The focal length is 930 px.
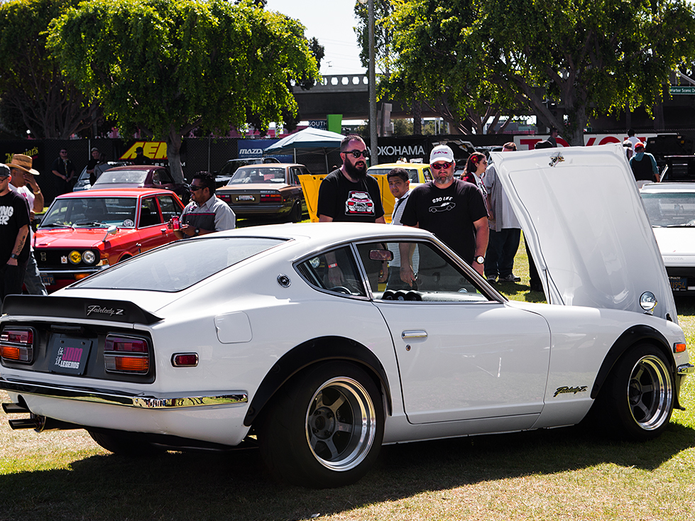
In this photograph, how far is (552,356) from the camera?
18.1 ft

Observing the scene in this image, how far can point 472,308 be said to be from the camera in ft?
17.5

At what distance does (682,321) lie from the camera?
10.5m

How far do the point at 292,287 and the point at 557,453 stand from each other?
2058mm

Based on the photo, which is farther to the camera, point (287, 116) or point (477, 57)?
point (287, 116)

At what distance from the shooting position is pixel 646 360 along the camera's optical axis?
234 inches

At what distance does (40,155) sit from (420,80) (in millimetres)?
17512

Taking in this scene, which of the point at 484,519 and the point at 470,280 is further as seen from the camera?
the point at 470,280

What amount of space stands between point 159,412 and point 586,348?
2728mm

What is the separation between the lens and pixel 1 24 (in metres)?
49.1

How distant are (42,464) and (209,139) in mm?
36118

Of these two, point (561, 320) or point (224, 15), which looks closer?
point (561, 320)

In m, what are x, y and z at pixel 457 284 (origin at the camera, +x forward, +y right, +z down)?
(5.46, 0.64, 0.14)

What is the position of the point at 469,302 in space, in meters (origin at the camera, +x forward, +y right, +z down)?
(5.37, 0.70, 0.24)

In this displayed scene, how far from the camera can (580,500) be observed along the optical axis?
15.3 feet

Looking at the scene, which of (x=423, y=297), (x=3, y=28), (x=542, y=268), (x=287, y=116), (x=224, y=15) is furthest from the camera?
(x=287, y=116)

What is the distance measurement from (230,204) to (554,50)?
835 inches

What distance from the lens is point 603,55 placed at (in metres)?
39.7

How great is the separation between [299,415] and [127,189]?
9285mm

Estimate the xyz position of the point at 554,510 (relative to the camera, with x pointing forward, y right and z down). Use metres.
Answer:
(4.49, 0.99, 1.20)

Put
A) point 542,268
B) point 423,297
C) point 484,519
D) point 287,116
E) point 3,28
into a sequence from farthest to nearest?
point 287,116 > point 3,28 > point 542,268 > point 423,297 > point 484,519

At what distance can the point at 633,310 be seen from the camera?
259 inches

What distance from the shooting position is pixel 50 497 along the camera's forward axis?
4.56m
